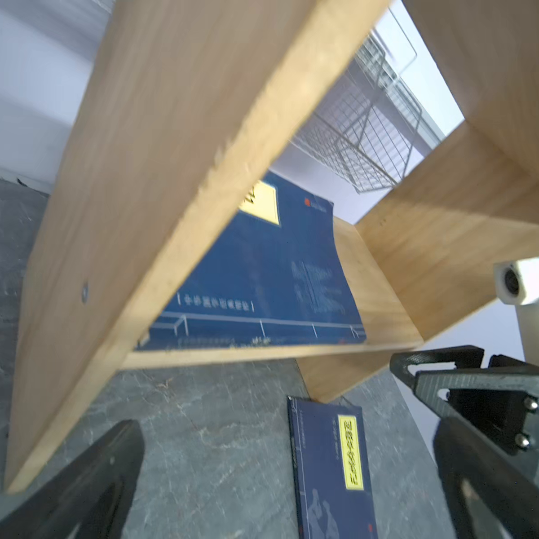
[request] If the dark navy book @ column 266, row 293 is handed over to where the narrow yellow label @ column 353, row 476 sits, which way does it travel in the image, right or left?
[reply] Right.
[request] If the dark navy book @ column 266, row 293 and the narrow yellow label @ column 353, row 476 swapped places, would the dark navy book @ column 266, row 293 look bigger to the camera afterward?
[reply] No.
[request] After a horizontal flip of the picture, would the dark navy book @ column 266, row 293 sit further to the left or right than the narrow yellow label @ column 353, row 476?
[reply] Right.
[request] If you set aside whichever of the narrow yellow label @ column 353, row 476 and the dark navy book @ column 266, row 293 is farther from the camera, is the narrow yellow label @ column 353, row 476 what remains?
[reply] No.
